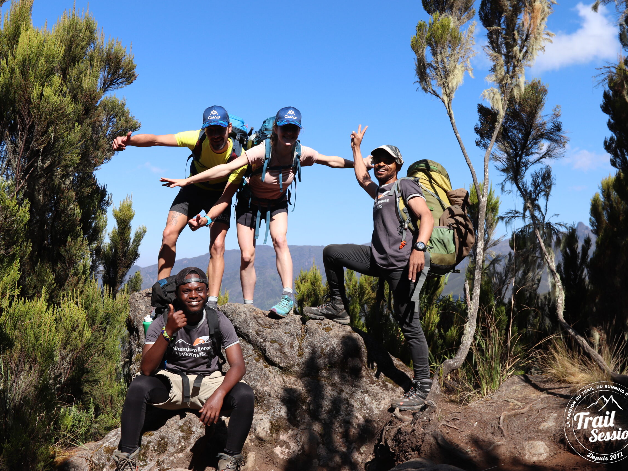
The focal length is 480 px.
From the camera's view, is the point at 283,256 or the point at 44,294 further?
the point at 44,294

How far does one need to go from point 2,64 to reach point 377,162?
18.6 ft

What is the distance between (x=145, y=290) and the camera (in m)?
5.97

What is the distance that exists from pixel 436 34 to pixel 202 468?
4903 mm

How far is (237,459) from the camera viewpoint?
11.7 feet

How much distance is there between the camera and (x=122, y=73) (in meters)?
9.29

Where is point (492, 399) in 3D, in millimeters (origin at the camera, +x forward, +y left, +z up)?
(4633, -1698, -1566)

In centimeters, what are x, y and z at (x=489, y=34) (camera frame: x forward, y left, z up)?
(572, -206, 237)

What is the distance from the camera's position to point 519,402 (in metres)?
4.41

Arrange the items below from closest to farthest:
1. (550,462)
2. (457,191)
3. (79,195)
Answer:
(550,462) < (457,191) < (79,195)

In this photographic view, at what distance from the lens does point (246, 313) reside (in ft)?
16.6

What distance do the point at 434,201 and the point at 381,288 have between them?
39.1 inches

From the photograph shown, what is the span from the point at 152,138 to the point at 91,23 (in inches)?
222

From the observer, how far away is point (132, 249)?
9296mm

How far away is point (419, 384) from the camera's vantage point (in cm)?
439

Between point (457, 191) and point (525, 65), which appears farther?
point (525, 65)

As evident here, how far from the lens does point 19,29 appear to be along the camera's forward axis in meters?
7.70

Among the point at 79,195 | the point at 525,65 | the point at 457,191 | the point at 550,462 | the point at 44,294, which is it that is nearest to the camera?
the point at 550,462

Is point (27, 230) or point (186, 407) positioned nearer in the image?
point (186, 407)

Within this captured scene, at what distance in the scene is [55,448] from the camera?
5.16m

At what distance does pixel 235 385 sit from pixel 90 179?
6.31 metres

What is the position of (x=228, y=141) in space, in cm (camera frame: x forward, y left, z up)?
(486, 86, 95)

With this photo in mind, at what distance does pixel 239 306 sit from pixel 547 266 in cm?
416
